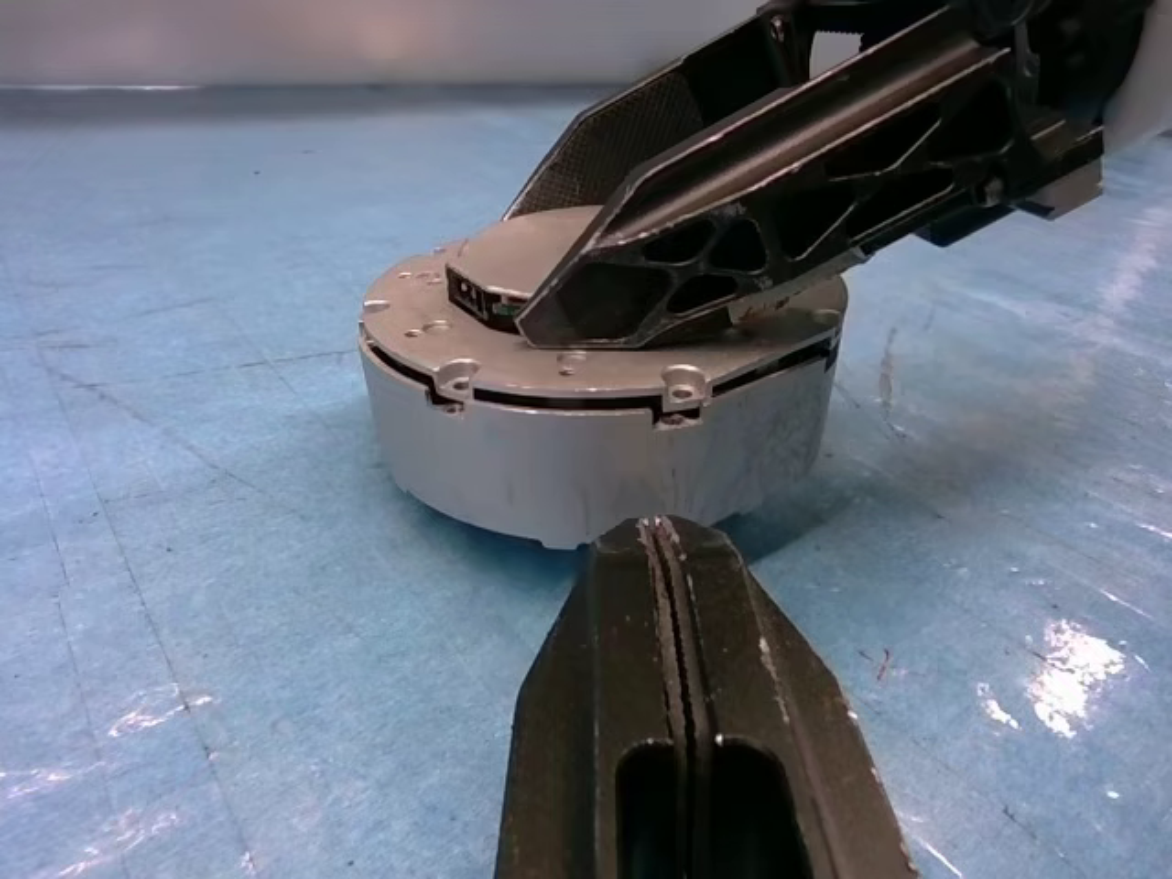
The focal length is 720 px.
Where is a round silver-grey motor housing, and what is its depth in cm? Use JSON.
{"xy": [552, 447], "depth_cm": 11.1}
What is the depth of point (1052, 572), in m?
0.153
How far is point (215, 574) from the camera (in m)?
0.131
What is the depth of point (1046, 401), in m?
0.219
